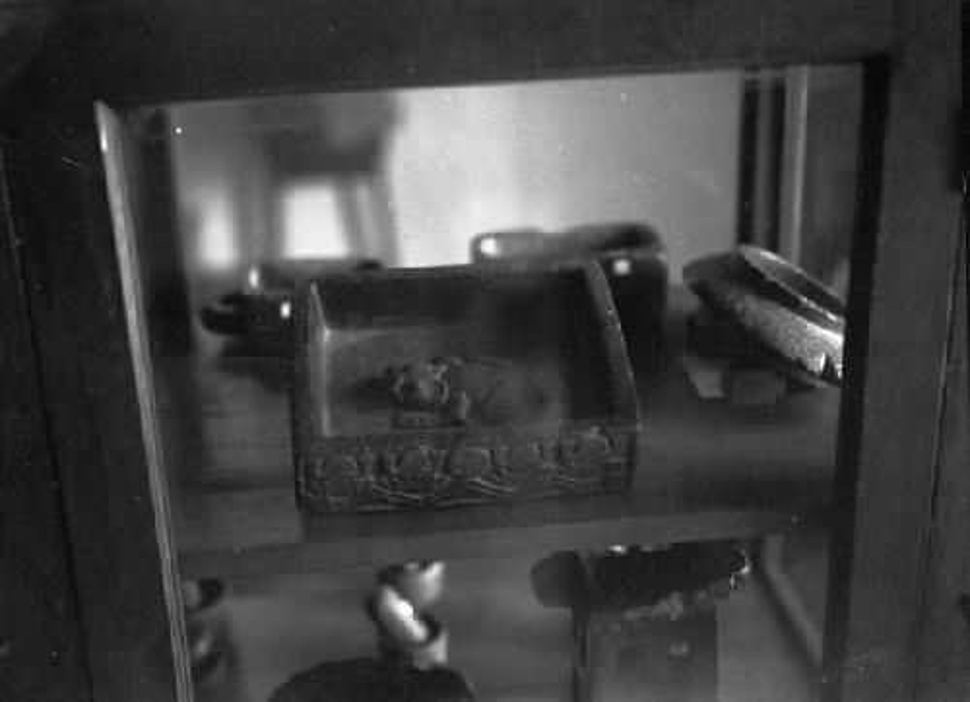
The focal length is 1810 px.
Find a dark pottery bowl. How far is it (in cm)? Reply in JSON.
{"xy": [612, 255], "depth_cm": 149.8}
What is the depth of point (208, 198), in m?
1.567
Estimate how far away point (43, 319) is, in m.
1.292
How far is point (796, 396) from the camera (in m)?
1.493
